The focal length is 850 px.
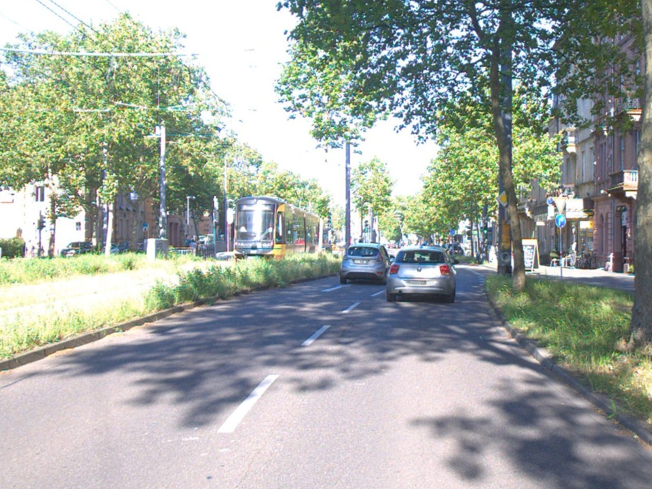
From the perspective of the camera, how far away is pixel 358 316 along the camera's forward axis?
18004mm

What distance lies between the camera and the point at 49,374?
32.4ft

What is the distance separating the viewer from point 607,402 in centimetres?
788

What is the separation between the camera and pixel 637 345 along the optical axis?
1003 centimetres

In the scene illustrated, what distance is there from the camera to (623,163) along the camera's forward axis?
47809 mm

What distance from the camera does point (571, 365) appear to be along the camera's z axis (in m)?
9.93

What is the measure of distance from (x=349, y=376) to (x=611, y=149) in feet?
141

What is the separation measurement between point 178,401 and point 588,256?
4879 centimetres

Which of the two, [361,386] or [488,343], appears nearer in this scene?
[361,386]

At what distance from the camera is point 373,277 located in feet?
98.8

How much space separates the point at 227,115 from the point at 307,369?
7195 cm

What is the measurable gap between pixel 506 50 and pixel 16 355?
17385 mm

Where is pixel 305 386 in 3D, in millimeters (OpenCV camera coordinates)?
(-217, 1444, 9152)

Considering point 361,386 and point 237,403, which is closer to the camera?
point 237,403

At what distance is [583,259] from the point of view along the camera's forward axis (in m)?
54.2

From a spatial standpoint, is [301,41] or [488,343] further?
[301,41]

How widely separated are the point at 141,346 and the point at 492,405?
6.17 meters

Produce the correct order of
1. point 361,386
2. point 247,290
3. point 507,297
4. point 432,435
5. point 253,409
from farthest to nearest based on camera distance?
point 247,290 > point 507,297 > point 361,386 > point 253,409 > point 432,435

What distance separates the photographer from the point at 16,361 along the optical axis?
10.1 m

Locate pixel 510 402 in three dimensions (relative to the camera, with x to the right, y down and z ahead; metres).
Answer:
(1.81, 1.47, 8.21)

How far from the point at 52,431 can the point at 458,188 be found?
4884 centimetres

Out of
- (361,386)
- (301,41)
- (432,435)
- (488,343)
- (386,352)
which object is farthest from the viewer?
(301,41)

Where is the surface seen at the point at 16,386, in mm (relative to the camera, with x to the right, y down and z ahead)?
(-3218, 1406, 9156)
